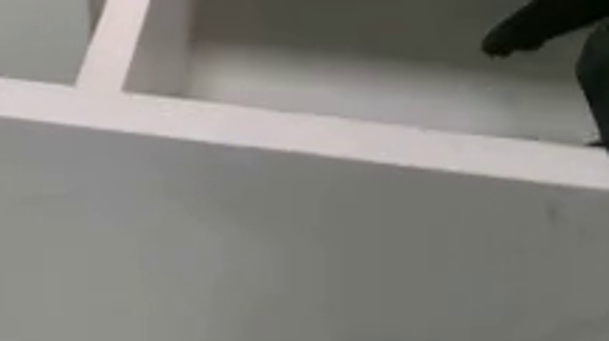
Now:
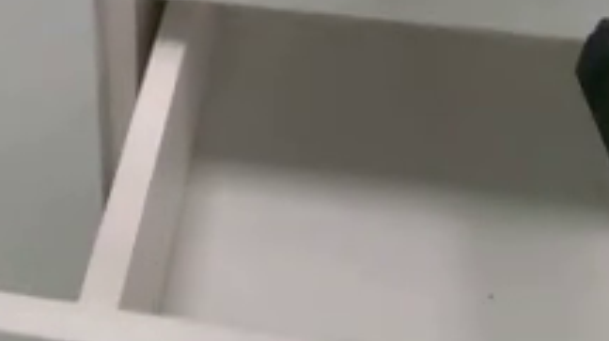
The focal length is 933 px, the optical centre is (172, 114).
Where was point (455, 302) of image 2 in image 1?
hidden
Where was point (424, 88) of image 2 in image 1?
out of view
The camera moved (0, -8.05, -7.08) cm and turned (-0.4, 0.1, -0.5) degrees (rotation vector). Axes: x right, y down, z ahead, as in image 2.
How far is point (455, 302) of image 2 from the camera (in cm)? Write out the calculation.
Same point in image 1: hidden, so can't triangulate
Depth by eye ~ 56.1 cm
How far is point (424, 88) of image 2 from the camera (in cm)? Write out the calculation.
Same point in image 1: out of view, so can't triangulate
Depth by eye ~ 68.7 cm
